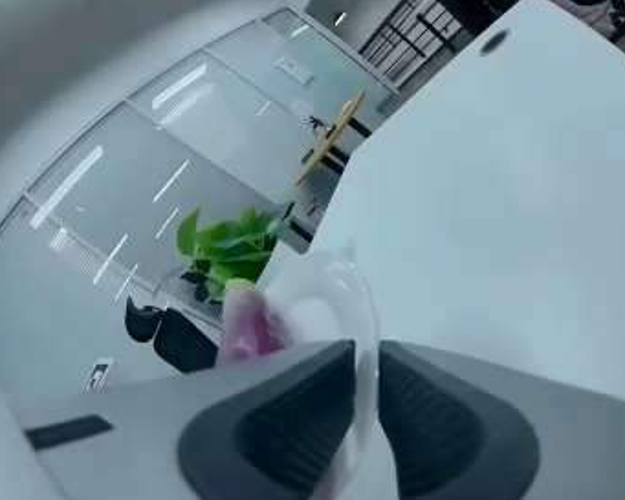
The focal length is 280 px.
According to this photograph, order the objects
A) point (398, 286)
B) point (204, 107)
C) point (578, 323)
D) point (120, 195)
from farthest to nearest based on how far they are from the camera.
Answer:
1. point (204, 107)
2. point (120, 195)
3. point (398, 286)
4. point (578, 323)

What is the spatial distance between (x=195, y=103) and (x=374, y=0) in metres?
3.05

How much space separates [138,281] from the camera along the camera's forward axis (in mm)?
1951

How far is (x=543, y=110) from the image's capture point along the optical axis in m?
0.17

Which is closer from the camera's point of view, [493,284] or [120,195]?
[493,284]

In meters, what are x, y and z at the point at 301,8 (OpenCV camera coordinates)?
(-0.349, -3.778, 3.480)

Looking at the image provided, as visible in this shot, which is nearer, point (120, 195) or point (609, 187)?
point (609, 187)

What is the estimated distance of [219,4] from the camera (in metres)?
2.83

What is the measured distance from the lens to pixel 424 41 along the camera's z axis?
117.21 inches

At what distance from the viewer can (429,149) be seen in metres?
0.34

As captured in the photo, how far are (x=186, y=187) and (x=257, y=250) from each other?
2.20m

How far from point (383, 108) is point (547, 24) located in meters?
3.86

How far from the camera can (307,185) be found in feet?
8.99

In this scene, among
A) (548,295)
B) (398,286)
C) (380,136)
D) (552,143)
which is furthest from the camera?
(380,136)

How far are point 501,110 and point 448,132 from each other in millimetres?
89

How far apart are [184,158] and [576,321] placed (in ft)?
8.80

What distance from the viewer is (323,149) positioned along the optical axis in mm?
2077

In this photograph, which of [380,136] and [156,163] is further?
[156,163]

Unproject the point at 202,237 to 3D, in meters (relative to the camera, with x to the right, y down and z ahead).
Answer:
(-0.145, -0.015, 0.367)

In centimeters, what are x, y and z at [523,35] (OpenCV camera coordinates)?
(28.2, -29.6, 24.3)

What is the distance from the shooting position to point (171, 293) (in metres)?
2.02

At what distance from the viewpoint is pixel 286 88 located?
9.822ft

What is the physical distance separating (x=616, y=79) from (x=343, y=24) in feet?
15.47
